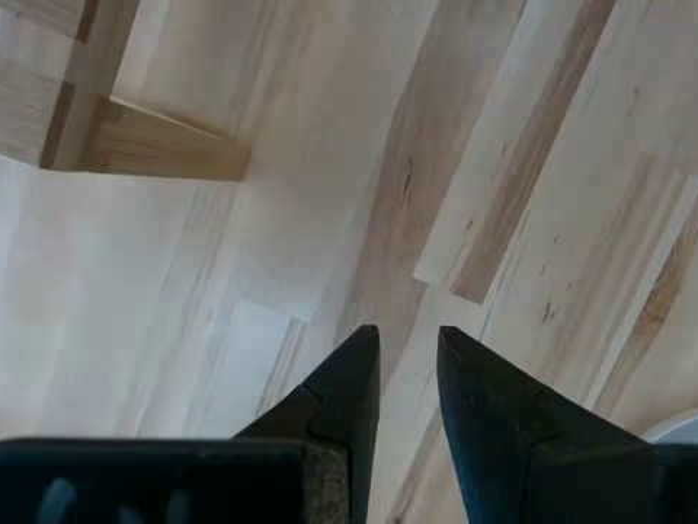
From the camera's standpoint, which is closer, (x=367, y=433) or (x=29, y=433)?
(x=367, y=433)

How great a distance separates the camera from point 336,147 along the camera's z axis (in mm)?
265

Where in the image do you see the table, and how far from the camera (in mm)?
(559, 173), 260 mm

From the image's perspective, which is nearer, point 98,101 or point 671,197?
point 98,101

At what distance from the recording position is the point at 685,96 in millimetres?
250

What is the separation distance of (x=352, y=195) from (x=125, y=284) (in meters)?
0.143

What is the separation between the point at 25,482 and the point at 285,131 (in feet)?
0.807

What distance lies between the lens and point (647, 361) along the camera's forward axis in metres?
0.271

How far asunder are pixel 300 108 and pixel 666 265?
0.229 meters

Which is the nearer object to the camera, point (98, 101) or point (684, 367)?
point (98, 101)

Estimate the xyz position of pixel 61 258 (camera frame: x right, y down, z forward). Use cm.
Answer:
(-16.8, -0.2, 28.2)

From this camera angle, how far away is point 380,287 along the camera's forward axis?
0.274 m

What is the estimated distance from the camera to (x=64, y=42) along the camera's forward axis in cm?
9.9

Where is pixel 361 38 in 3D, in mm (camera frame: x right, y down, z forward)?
(7, -121, 256)

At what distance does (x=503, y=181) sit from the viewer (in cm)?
26.2

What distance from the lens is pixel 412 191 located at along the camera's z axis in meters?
0.266

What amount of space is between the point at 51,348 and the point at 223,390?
0.349 feet

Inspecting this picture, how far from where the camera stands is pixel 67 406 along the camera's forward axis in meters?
0.295
